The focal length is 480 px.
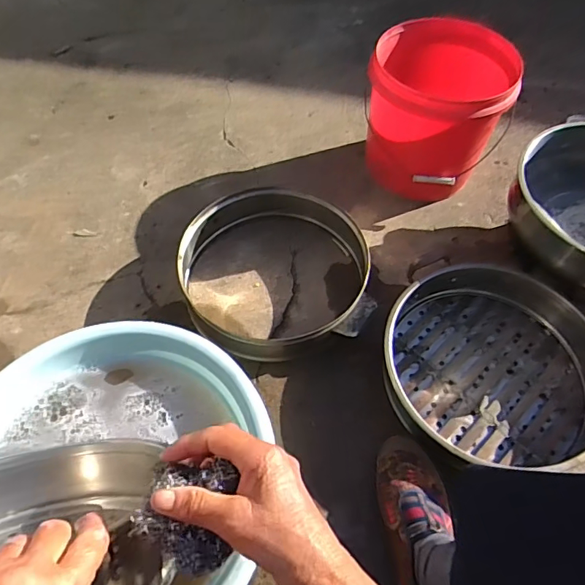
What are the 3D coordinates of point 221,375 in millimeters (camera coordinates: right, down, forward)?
(-88, 103, 593)

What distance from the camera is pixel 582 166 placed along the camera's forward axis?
830 mm

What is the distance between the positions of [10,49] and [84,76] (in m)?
0.25

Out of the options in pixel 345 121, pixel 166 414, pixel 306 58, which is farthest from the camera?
pixel 306 58

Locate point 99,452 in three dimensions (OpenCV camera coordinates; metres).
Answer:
(-0.184, 0.152, 0.457)

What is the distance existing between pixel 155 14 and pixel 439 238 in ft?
3.32

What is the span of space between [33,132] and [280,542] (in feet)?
3.49

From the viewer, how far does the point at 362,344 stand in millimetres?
714

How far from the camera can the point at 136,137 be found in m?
1.03

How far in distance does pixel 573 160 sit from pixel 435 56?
12.05 inches

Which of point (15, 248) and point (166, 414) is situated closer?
point (166, 414)

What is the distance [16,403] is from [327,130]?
2.567ft

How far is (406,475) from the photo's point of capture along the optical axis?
0.61m

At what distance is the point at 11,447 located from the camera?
0.58 metres

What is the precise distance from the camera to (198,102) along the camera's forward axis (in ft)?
3.61

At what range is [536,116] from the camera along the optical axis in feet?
3.60

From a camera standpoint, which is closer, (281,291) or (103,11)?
(281,291)

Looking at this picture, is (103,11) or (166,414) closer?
(166,414)

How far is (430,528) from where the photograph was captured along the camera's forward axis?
0.55 meters

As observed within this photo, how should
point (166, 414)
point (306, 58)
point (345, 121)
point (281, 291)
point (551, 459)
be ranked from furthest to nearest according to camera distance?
point (306, 58) → point (345, 121) → point (281, 291) → point (551, 459) → point (166, 414)

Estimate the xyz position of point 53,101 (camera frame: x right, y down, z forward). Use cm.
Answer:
(-54.8, -43.7, 109.9)

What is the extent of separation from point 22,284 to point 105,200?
0.22 meters

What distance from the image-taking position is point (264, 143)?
1.02m
